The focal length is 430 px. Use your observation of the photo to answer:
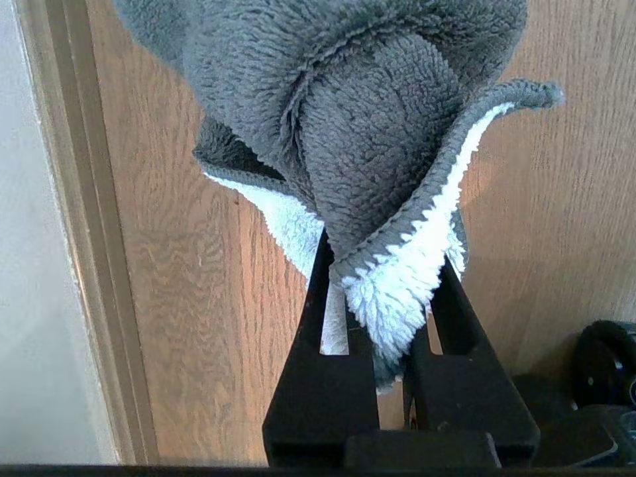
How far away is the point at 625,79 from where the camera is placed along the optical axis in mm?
406

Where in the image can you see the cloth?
[366, 132]

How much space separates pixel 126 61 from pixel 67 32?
52 millimetres

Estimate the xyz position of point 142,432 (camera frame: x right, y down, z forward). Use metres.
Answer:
(-0.247, 0.273, 0.613)

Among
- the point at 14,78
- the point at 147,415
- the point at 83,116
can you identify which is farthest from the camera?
the point at 147,415

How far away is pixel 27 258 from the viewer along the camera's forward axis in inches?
15.06

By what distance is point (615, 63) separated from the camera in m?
0.401

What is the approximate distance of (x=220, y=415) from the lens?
629mm

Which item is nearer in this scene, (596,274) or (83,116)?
(83,116)

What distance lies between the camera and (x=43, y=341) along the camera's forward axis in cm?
41.5

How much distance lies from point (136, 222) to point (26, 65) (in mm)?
189

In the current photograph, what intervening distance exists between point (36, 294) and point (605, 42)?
22.63 inches

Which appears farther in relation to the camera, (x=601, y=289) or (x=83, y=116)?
(x=601, y=289)

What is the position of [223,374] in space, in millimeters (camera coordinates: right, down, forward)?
(-129, 187, 594)

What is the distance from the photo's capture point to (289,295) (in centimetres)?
53.4

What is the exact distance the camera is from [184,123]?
450 millimetres

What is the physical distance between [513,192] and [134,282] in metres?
0.453

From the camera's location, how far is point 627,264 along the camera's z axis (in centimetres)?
49.0
